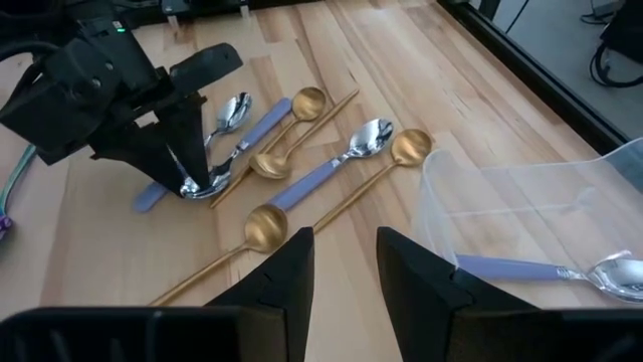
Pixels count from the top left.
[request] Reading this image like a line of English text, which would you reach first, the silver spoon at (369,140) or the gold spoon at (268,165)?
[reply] the gold spoon
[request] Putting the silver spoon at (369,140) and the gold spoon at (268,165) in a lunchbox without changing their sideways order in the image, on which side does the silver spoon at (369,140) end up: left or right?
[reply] right
